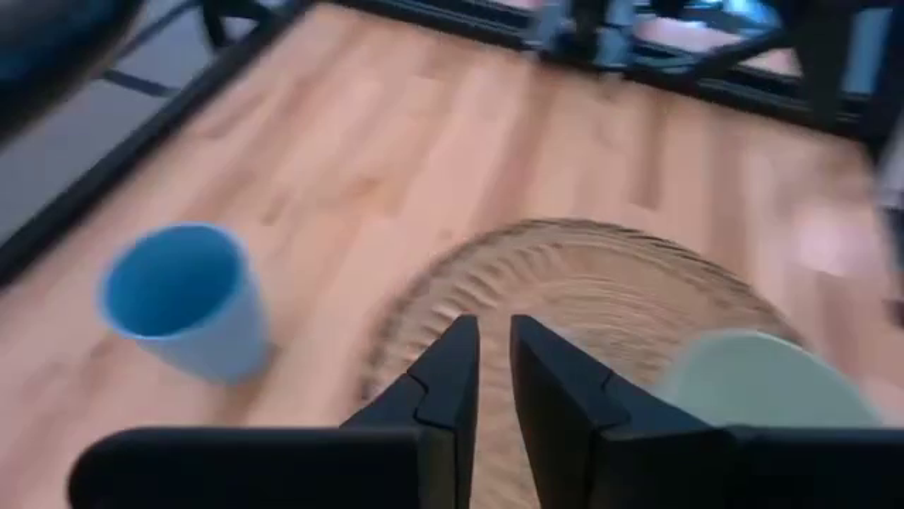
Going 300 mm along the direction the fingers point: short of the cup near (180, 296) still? Nope
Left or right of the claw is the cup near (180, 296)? Left
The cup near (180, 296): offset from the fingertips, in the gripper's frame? Left 197 mm, down 73 mm, forward 183 mm
